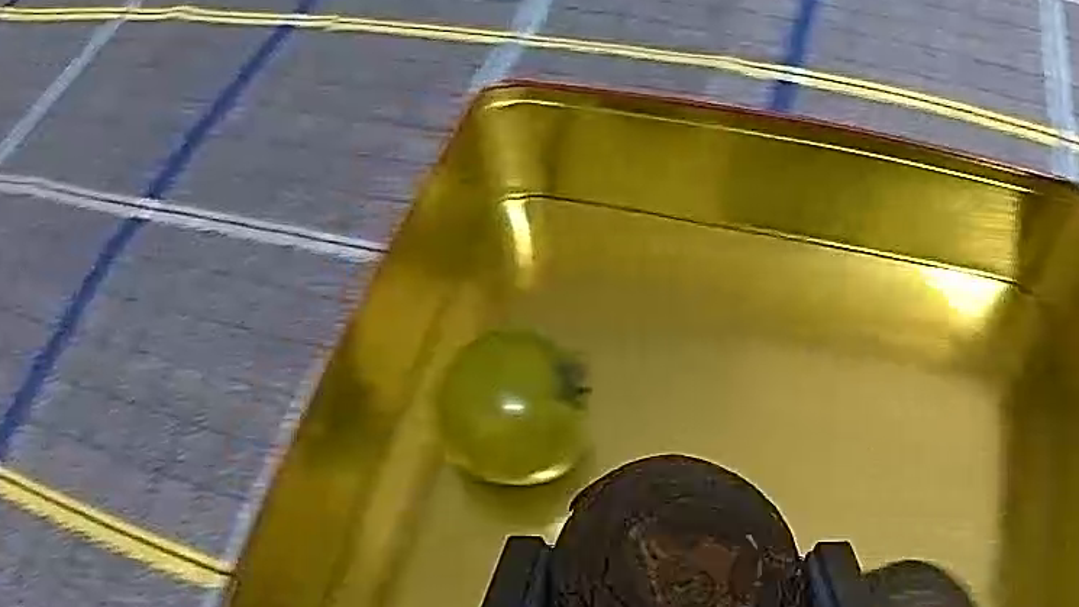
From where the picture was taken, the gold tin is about 9.7 inches away.
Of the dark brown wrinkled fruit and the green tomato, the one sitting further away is the green tomato.
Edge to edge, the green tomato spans 1.4 inches.
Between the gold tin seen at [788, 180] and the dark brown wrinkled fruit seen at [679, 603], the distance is 6.5 inches.
